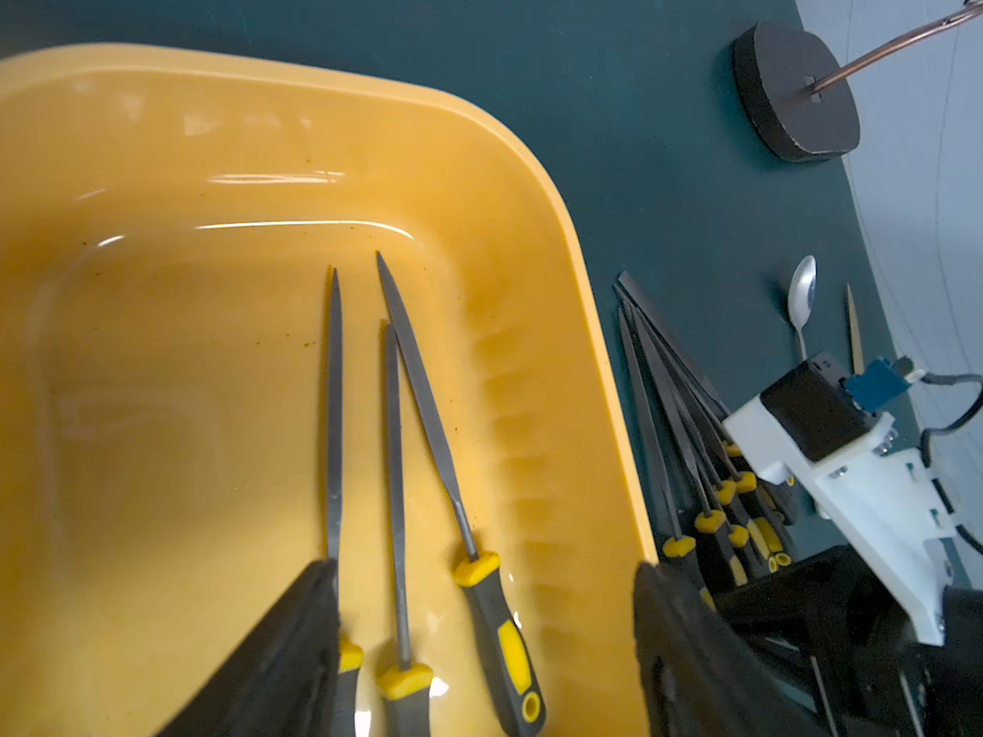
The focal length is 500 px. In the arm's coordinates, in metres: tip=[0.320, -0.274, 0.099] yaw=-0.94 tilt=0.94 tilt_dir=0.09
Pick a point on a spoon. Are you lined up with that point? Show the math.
Spoon: pixel (802, 285)
Spot straight below the gripper: (345, 545)
Error right in the picture ≈ 0.333 m
Error up in the picture ≈ 0.147 m
Picture right, in the arm's axes = (cos(yaw), sin(yaw)) = (cos(-0.94), sin(-0.94)) = (0.590, -0.808)
Picture up, in the arm's axes = (-sin(yaw), cos(yaw)) = (0.808, 0.590)
Move = error right × picture right + error up × picture up = 0.333 × (0.590, -0.808) + 0.147 × (0.808, 0.590) = (0.315, -0.182) m
New position = tip + move = (0.320, -0.274) + (0.315, -0.182) = (0.635, -0.456) m
Length of the move = √(0.315² + (-0.182)²) = 0.364 m
Lined up (within 0.02 m)? 0.364 ≥ 0.02, so no
